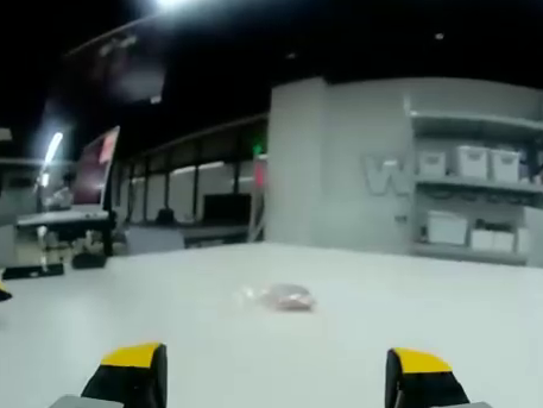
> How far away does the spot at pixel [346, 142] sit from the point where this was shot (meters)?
Depth: 2.724 meters.
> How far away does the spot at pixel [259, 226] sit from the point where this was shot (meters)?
Depth: 2.825 meters.
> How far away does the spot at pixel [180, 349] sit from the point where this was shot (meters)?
Depth: 0.210 meters.
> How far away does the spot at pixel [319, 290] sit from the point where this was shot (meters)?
Depth: 0.448 meters.
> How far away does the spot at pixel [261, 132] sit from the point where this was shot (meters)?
Depth: 3.673 meters.
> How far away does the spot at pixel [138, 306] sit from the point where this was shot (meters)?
Depth: 0.309 meters.
